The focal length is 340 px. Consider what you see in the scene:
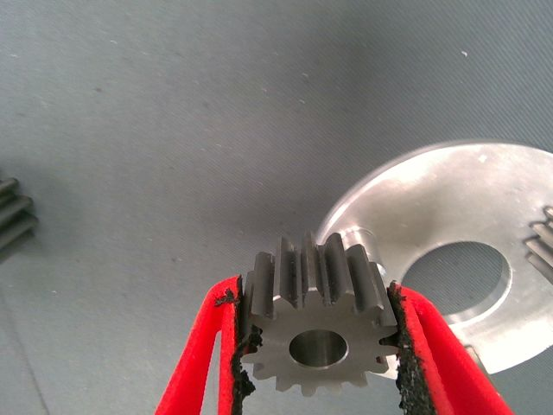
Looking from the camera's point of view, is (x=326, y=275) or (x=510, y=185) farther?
(x=510, y=185)

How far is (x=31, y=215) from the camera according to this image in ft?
0.524

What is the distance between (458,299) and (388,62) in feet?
0.405

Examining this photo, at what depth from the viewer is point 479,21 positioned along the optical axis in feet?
0.387

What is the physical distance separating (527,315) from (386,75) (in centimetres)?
14.3

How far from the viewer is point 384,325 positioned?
3.15 inches

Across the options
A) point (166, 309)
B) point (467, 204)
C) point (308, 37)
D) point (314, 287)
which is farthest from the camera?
point (166, 309)

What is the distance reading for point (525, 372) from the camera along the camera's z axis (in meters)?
0.197

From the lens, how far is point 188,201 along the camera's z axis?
0.154 meters

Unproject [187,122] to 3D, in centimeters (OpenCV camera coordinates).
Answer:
(-3.9, -3.7, 13.7)

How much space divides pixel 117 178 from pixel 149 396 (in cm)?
15.8

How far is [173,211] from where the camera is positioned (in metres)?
0.157

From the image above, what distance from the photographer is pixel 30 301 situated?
0.187m

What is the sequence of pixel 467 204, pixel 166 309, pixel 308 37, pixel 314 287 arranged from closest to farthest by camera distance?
pixel 314 287 → pixel 308 37 → pixel 467 204 → pixel 166 309

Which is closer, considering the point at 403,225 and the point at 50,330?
the point at 403,225

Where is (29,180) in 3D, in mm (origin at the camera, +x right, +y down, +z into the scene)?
(-115, -14, 152)

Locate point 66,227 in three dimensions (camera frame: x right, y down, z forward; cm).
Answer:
(-10.5, 0.8, 16.3)

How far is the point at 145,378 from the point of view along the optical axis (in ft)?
0.708

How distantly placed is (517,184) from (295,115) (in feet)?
0.317

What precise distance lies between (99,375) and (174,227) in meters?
0.131

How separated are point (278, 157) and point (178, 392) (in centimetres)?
10.0

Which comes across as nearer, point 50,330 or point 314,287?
point 314,287

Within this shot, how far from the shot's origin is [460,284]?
170 mm
